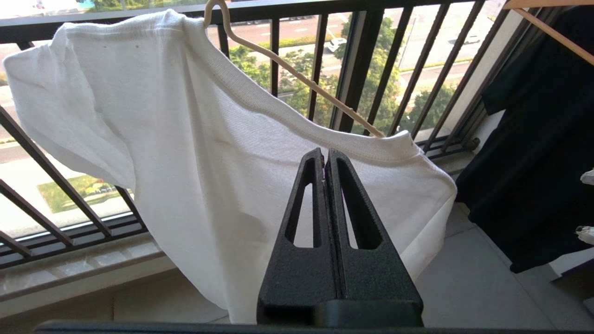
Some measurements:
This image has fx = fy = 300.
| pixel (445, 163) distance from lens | 146 cm |
